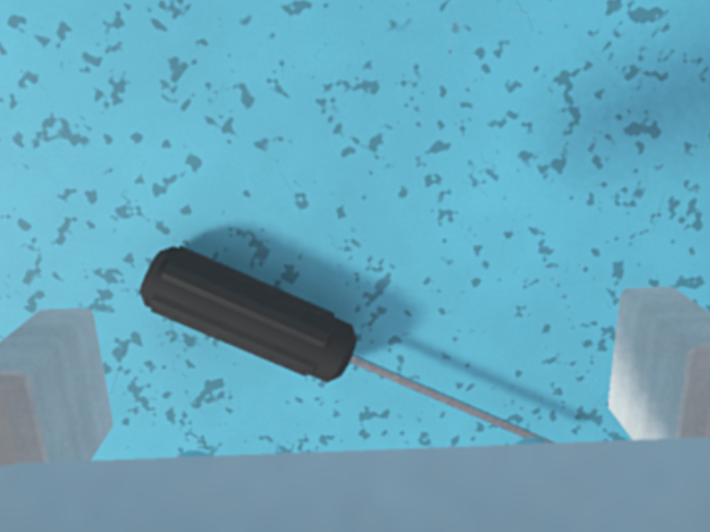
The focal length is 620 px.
Prompt: Quick check: how far is point (430, 423) from the screwdriver at (270, 323)?
Options: 5.0 cm | 16.9 cm | 11.2 cm | 7.5 cm
Response: 7.5 cm

Prompt: How far does the camera sit from the screwdriver at (270, 323)?
Options: 39.0 cm | 18.7 cm
Response: 18.7 cm

Prompt: What is the direct line distance between point (273, 34) and point (615, 49)?
Options: 19.1 cm | 10.2 cm
Response: 10.2 cm

Prompt: Is the camera closer to point (273, 34) than to point (430, 423)?
Options: No | Yes
Response: Yes

Prompt: Point (615, 49) vs point (179, 353), which is nearer the lens?
Options: point (615, 49) | point (179, 353)
Response: point (615, 49)

Prompt: I want to know how far point (683, 290) is from the camera.
Options: 20.7 cm | 86.8 cm | 42.4 cm | 10.1 cm
Response: 20.7 cm

Prompt: What's the z-distance of point (257, 165) from the camera?
Options: 19.3 cm | 49.6 cm | 30.9 cm | 12.0 cm
Response: 19.3 cm

Prompt: From this vantage point, how far off is point (151, 86)?
Options: 11.5 cm | 18.5 cm | 7.2 cm
Response: 18.5 cm

